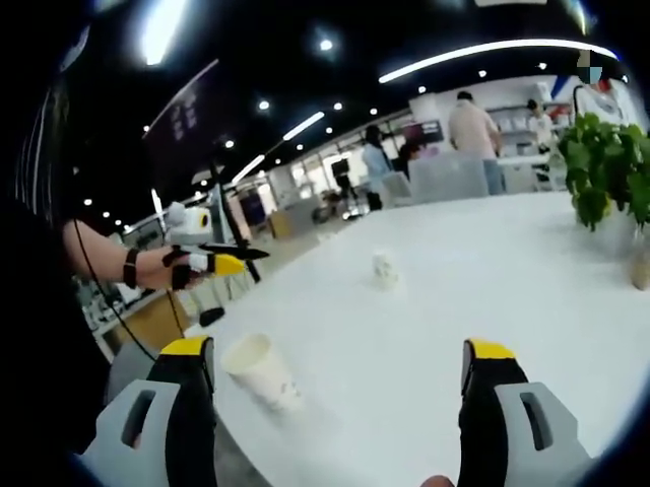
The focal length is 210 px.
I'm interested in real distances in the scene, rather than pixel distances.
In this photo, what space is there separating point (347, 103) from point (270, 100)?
1801 mm

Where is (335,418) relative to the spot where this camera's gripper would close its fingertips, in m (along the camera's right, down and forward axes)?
(-0.012, 0.152, 0.072)

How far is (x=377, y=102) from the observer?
4.20 metres

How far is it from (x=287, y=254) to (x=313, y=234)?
95.9 cm

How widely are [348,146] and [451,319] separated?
216.37 inches

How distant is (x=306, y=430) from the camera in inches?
7.43

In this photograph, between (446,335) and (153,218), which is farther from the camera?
(153,218)

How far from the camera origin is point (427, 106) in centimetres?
397.6

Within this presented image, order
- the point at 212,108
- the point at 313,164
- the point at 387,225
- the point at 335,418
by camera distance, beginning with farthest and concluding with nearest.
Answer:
the point at 313,164, the point at 387,225, the point at 212,108, the point at 335,418

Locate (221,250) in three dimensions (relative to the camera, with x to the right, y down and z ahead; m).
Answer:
(-0.202, 0.006, 0.346)

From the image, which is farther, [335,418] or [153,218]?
[153,218]

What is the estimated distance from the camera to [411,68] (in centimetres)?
249.5

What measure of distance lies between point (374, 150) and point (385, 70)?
6.902ft

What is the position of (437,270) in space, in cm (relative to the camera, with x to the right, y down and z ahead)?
(22.9, 5.3, 44.9)

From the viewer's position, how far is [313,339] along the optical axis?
37.1 centimetres

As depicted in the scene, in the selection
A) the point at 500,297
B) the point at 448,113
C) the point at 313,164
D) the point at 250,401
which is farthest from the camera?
the point at 313,164

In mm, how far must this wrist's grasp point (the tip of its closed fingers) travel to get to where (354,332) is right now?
246

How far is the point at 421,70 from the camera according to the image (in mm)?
2969

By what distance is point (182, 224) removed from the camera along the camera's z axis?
0.29 meters

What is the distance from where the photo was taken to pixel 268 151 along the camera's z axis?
15.673ft

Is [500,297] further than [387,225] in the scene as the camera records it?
No

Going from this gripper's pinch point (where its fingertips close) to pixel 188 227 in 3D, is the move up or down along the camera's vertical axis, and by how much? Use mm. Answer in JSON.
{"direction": "up", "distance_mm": 87}

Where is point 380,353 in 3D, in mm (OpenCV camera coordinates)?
(66, 158, 287)

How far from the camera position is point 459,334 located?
25.9cm

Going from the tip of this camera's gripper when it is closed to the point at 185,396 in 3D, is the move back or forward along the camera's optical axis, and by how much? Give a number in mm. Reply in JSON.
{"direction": "back", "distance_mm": 81}

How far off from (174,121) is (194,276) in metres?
0.73

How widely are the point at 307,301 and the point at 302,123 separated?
4.76 m
